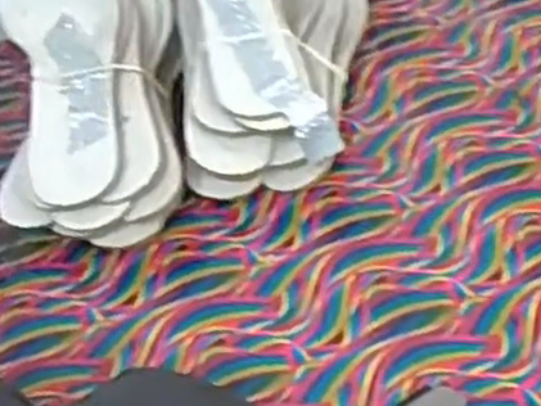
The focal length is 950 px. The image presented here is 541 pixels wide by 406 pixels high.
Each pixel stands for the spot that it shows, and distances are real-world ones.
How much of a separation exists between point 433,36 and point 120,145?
26.1cm

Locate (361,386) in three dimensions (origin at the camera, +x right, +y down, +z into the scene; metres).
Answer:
(0.050, 0.099, 0.509)

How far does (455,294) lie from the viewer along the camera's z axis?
543 millimetres

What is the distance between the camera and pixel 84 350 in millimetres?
557

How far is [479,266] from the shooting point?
0.553 meters

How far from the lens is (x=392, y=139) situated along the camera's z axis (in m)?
0.648

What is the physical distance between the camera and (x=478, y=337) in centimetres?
51.7

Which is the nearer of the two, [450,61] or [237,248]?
[237,248]

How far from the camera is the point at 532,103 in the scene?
0.649 metres

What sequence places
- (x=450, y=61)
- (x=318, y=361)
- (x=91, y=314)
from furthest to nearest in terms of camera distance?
(x=450, y=61) > (x=91, y=314) > (x=318, y=361)

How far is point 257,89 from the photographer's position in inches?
23.98

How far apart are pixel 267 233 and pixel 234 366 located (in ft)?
0.343

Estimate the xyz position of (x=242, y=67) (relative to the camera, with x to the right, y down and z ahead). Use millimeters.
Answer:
(-17, -86, 617)

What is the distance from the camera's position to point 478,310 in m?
0.530

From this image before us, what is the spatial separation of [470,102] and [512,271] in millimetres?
159

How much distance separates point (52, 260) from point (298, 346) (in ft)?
0.606

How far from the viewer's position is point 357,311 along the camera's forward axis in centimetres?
54.3

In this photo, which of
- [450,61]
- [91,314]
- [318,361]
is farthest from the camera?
[450,61]

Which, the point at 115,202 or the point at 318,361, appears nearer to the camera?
the point at 318,361

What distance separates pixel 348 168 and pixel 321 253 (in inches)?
3.04

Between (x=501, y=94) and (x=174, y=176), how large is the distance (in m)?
0.236

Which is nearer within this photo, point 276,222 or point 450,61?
point 276,222

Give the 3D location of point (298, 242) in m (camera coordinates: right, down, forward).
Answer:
(0.018, 0.024, 0.592)
